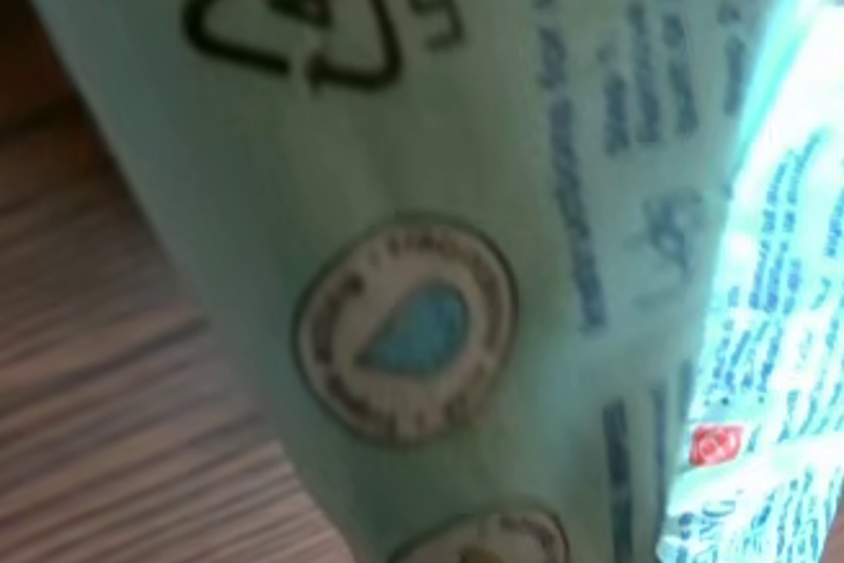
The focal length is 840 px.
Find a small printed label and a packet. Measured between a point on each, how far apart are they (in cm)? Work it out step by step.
Small printed label: pixel (406, 306), depth: about 5.3 cm
Packet: pixel (429, 21), depth: about 4.7 cm
Difference in the image plane: about 1.6 cm
Depth difference = 5.3 - 4.7 = 0.6 cm
Straight-line distance = sqrt(difference in the image plane^2 + depth difference^2) = sqrt(1.6^2 + 0.6^2) = 1.7 cm
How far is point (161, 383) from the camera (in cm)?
9.7
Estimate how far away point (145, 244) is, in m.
0.086
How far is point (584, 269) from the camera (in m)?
0.056
